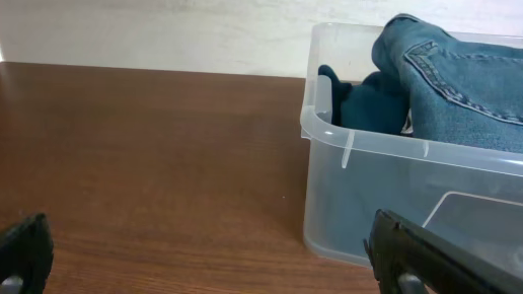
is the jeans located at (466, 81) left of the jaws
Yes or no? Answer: No
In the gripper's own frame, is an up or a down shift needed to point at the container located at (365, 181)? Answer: Down
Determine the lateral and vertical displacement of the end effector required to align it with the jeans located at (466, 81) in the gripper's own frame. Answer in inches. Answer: 8 in right, then 1 in down
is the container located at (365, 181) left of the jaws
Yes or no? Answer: No
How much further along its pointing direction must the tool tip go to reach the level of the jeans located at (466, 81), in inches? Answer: About 7 in
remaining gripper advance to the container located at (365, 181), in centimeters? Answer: About 11 cm
